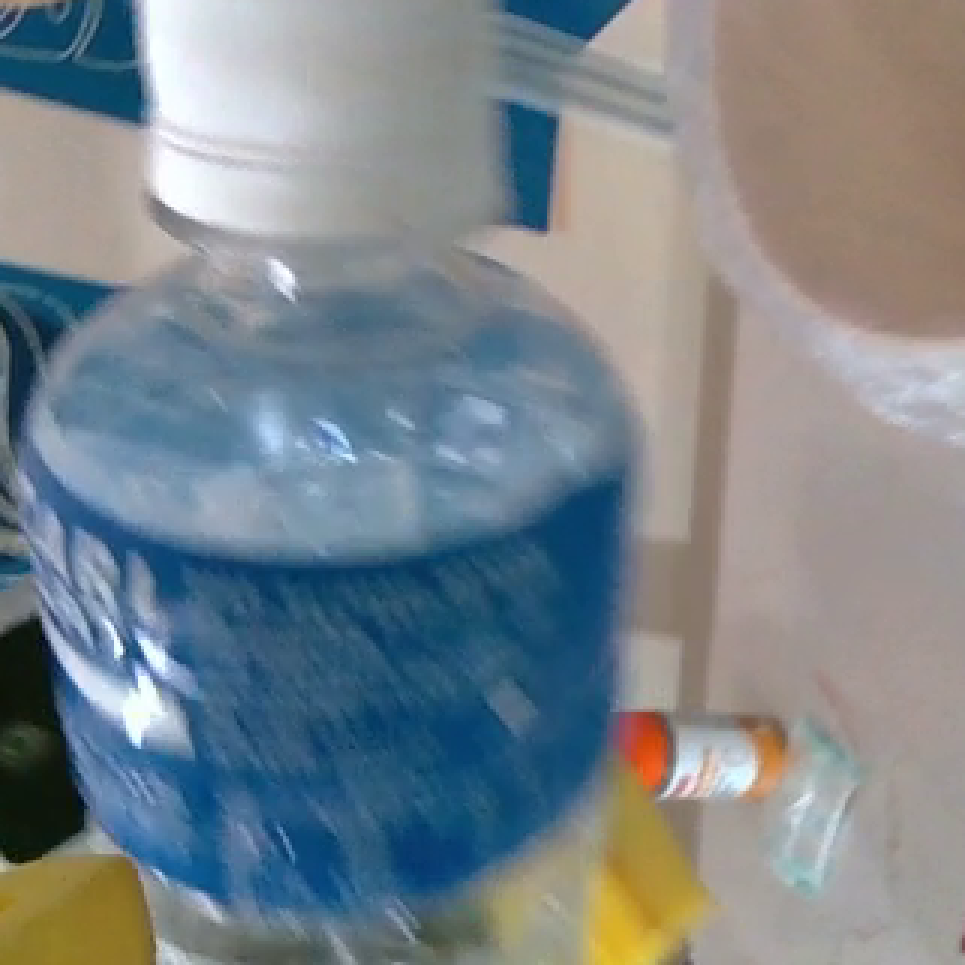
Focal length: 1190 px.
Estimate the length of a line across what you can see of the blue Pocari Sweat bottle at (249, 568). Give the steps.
True size ≈ 5.5 cm
Endpoints: (34, 554), (621, 593)
Size in the image = √((621 − 34)² + (593 − 554)²) = 588 px
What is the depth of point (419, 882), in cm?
11.6
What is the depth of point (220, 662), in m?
0.10
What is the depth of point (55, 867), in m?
0.09
